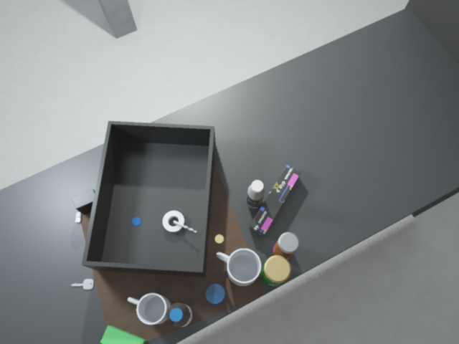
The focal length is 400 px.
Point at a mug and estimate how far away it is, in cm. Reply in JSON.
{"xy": [242, 266], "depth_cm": 109.3}
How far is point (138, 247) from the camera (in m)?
1.112
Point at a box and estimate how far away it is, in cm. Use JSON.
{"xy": [84, 201], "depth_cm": 109.1}
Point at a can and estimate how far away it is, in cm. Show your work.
Position in the image: (275, 271)
Edges: (266, 261), (285, 280)
Span in the image = sqrt((285 - 266)^2 + (280 - 261)^2) = 27 px
Actual span ≈ 6.5 cm
Depth = focal length * actual span / span in the image = 400 * 6.5 / 27 = 96.3 cm
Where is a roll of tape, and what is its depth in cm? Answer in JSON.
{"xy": [171, 216], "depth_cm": 112.4}
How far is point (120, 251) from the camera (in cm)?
110.9
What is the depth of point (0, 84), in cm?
227.8
